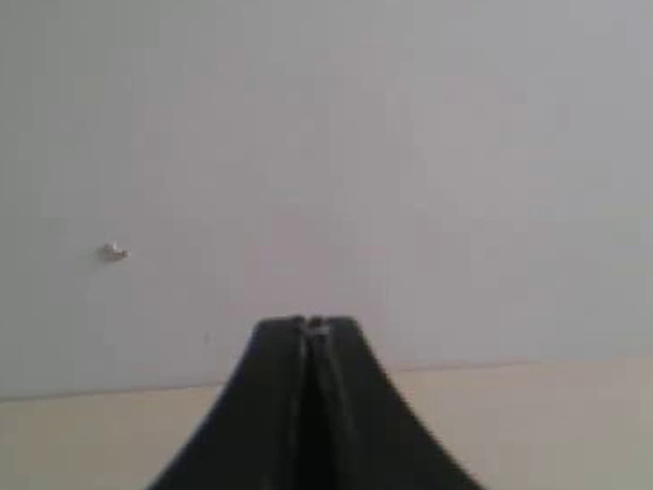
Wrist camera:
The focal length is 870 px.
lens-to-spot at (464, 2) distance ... 741 millimeters
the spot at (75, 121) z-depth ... 685 millimeters
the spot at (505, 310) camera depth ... 875 millimeters
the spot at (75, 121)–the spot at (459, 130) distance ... 336 millimeters
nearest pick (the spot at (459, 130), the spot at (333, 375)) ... the spot at (333, 375)
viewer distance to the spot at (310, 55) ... 720 millimeters
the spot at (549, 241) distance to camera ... 859 millimeters
